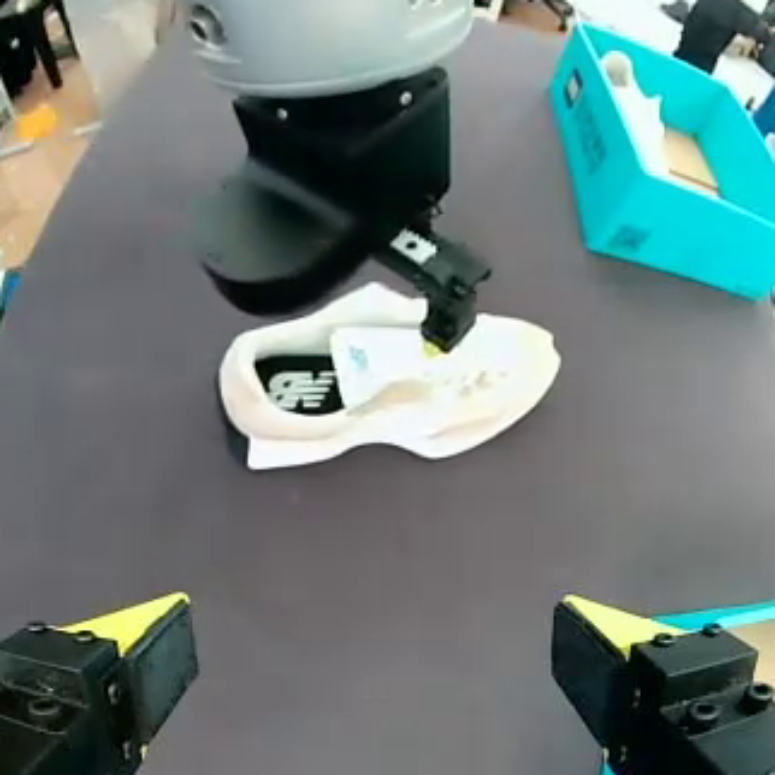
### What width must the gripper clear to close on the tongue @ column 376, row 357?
6.5 cm.

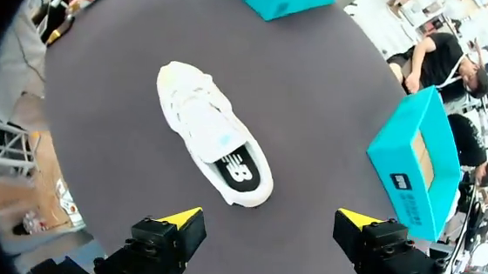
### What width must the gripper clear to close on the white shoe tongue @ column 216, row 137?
6.2 cm.

